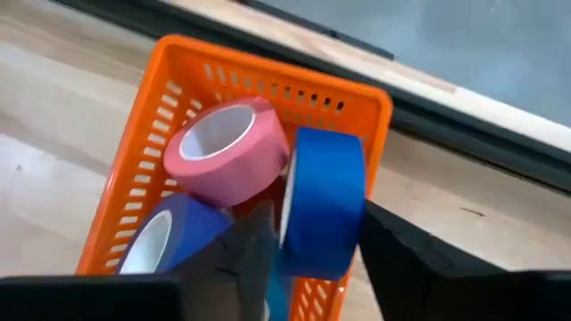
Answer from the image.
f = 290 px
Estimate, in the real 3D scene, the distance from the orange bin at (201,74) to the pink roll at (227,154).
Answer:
That's roughly 4.9 cm.
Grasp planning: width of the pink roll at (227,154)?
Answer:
It measures about 5.4 cm.
